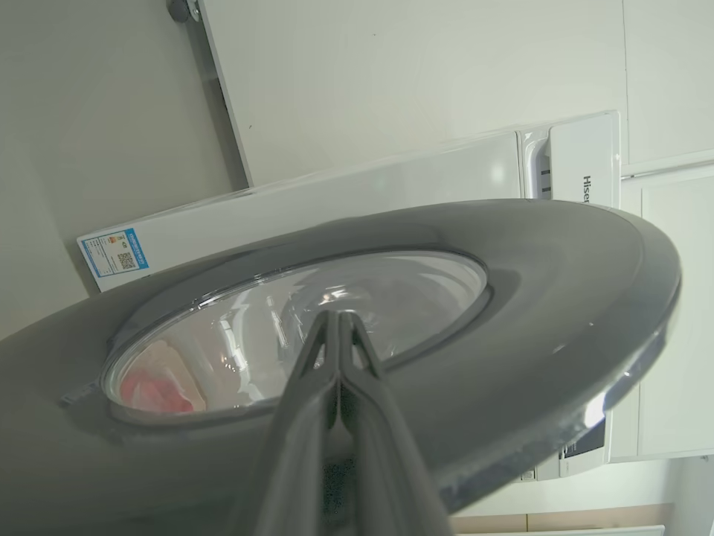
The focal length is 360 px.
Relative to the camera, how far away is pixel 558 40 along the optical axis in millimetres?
617

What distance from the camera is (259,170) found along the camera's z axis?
751 mm

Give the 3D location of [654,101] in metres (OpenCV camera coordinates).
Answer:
(0.499, -0.280, 0.619)

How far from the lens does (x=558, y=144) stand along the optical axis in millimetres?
375

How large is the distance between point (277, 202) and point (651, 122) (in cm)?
64.5

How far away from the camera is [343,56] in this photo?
0.68m

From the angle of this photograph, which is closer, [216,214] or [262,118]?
[216,214]

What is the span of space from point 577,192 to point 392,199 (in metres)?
0.20

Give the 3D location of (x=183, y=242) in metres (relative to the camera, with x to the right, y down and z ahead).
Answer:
(-0.244, -0.035, 0.503)

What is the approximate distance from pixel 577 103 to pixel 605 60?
74mm

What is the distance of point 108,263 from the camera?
51.5 centimetres

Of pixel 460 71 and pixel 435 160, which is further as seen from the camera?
pixel 460 71

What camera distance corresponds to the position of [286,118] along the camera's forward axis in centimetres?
72.0

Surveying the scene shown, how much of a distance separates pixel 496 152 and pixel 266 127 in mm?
494

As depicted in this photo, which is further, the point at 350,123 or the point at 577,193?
the point at 350,123

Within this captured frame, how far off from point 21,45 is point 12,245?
14.58 inches

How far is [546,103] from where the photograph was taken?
0.65 m

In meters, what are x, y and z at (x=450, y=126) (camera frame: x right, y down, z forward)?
(0.171, -0.257, 0.680)

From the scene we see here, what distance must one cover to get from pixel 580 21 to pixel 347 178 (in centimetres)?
49.1

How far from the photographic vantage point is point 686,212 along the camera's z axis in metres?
0.65

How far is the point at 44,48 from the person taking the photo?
63.8 cm
